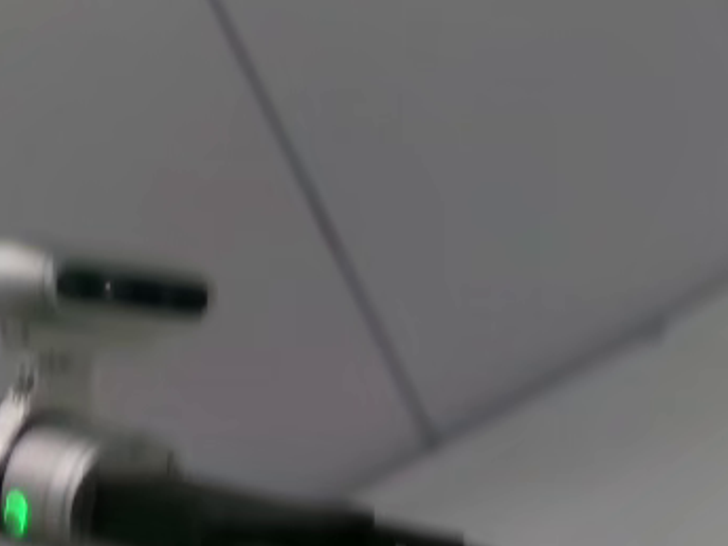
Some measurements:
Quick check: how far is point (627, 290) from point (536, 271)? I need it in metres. 0.08 m
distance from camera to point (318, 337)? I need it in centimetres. Point (318, 337) sits about 93 cm away.
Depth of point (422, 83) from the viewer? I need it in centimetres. It's roughly 93 cm from the lens.
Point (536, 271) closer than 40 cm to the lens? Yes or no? no
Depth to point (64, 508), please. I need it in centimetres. Somewhere near 55 cm.
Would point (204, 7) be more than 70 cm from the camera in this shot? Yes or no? yes
